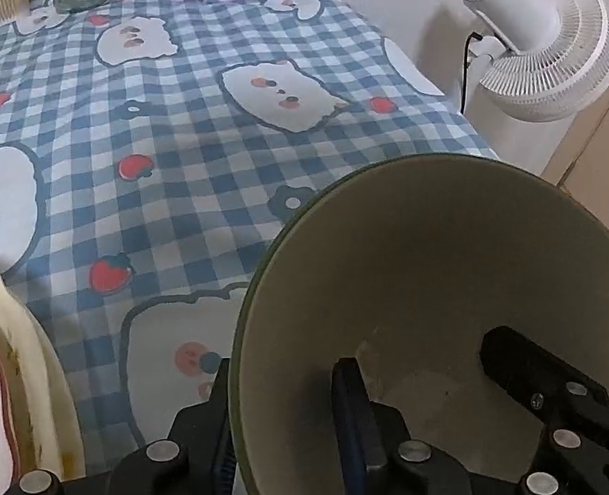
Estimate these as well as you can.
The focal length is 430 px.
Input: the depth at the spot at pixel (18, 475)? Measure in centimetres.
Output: Depth: 9.1 centimetres.
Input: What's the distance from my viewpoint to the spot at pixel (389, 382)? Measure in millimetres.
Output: 140 millimetres, roughly.
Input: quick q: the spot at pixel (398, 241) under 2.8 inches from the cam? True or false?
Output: False.
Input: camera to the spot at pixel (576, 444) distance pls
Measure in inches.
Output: About 2.7 inches from the camera.
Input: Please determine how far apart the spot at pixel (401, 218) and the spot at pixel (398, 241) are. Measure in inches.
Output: Roughly 0.3 inches.
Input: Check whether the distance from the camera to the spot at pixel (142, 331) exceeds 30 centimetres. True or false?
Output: False.
